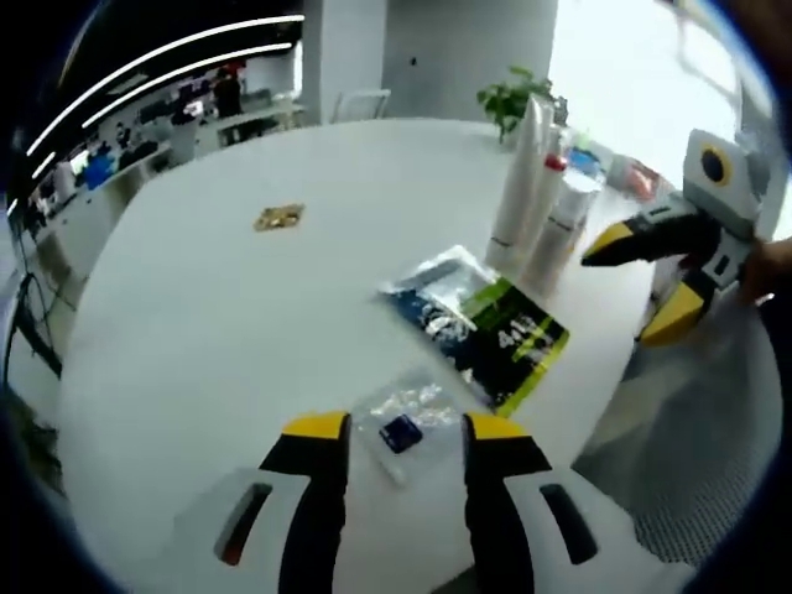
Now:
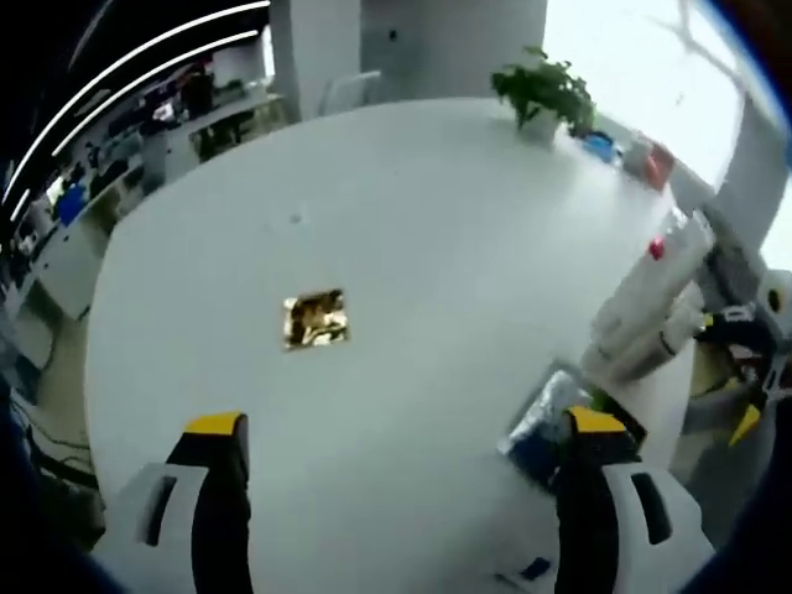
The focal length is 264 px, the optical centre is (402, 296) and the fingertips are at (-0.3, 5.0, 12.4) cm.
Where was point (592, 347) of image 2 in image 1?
[491, 241]
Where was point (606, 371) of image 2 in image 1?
[511, 266]
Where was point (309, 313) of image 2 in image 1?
[277, 213]
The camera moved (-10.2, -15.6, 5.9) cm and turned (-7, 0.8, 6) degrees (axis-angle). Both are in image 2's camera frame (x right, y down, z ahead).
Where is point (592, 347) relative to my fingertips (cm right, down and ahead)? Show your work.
Match in image 1: (491, 241)
Lens distortion: too large to triangulate
Estimated depth ≈ 20.9 cm
Right of the camera ≈ 18.9 cm
Down from the camera ≈ 5.1 cm
From the fingertips = (right, down, depth) - fingertips = (18.9, 5.1, 20.9) - (-0.3, 5.0, 12.4) = (19.2, 0.1, 8.5) cm
Between the fingers? no
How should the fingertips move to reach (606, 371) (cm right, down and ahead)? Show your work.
Match in image 1: (511, 266)
Lens distortion: too large to triangulate
Estimated depth ≈ 20.9 cm
Right of the camera ≈ 21.8 cm
Down from the camera ≈ 8.1 cm
From the fingertips = (right, down, depth) - fingertips = (21.8, 8.1, 20.9) - (-0.3, 5.0, 12.4) = (22.1, 3.1, 8.5) cm
Between the fingers? no
